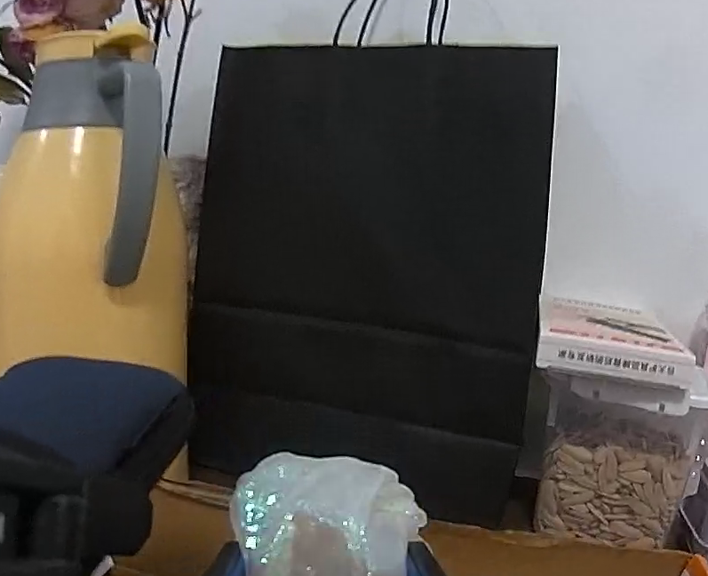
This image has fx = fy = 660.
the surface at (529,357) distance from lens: 16.4 inches
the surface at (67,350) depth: 14.2 inches
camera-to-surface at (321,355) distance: 18.5 inches
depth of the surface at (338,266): 18.3 inches
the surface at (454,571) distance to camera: 11.3 inches
